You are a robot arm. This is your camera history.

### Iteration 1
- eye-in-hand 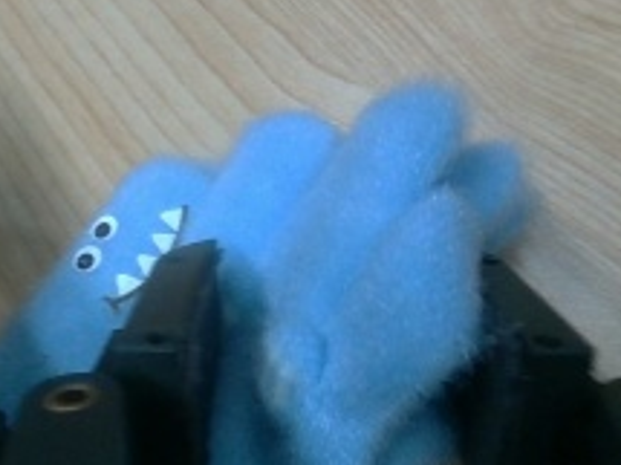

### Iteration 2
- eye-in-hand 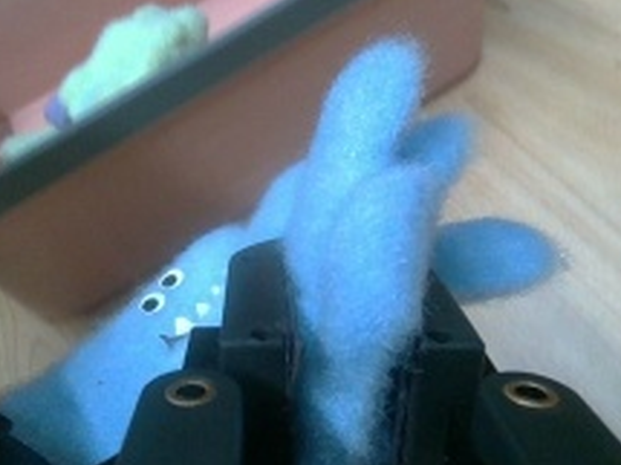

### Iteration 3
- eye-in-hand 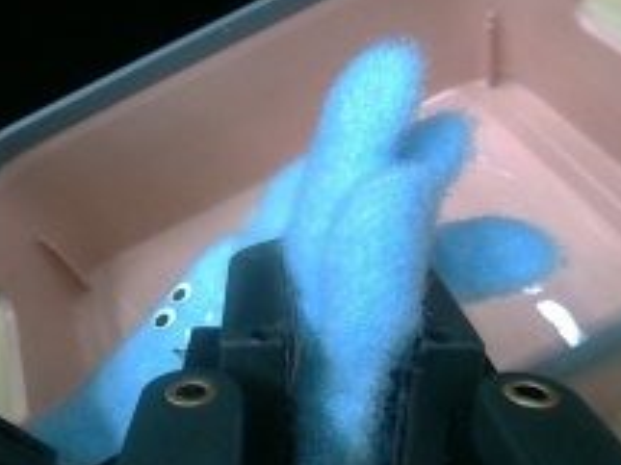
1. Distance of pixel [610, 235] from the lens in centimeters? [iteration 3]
Looks like 25.9 cm.
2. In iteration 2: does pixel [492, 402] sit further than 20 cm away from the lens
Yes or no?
No
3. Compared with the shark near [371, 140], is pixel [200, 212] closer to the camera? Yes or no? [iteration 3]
No
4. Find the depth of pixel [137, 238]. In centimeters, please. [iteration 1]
It's roughly 10.8 cm from the lens.
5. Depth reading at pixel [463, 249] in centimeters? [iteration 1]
7.7 cm or so.
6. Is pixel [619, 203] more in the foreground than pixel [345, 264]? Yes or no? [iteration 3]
No
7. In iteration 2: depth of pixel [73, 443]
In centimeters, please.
That's 8.9 cm.
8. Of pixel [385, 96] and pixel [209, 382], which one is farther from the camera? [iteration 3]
Pixel [385, 96] is farther.
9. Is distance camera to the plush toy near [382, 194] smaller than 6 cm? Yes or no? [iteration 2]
No
